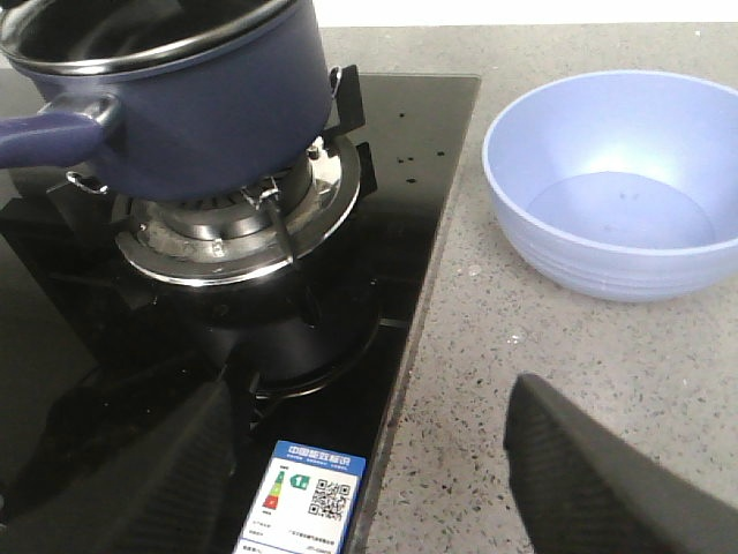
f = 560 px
Camera stays still; the lighter blue bowl at column 611, row 166 moves. Right or left to be horizontally centred? Return JSON.
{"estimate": "left"}

If you compare how far the burner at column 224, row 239 and the pot at column 186, row 98 are from the gripper's fingertips, which one is farther? Return JSON.
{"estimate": "burner"}

